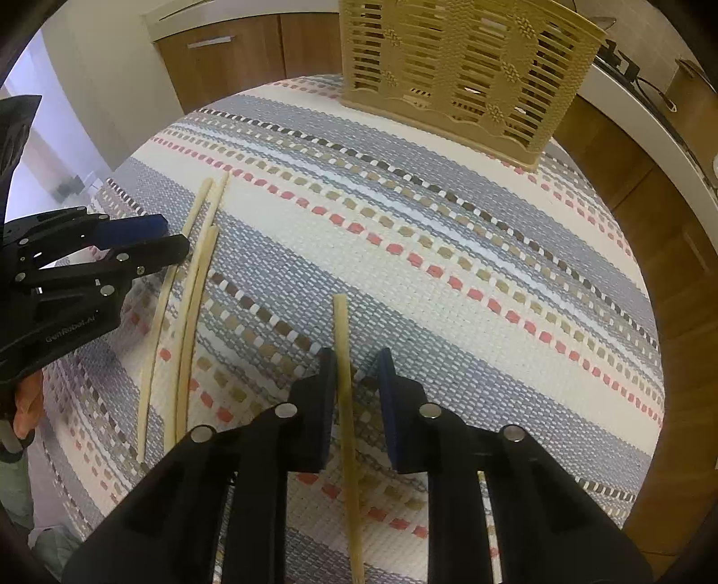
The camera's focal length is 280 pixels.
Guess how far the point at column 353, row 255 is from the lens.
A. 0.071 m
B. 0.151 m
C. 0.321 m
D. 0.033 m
B

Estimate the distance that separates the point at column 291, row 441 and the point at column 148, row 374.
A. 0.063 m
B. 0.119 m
B

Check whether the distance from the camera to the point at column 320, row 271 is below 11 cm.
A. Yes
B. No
B

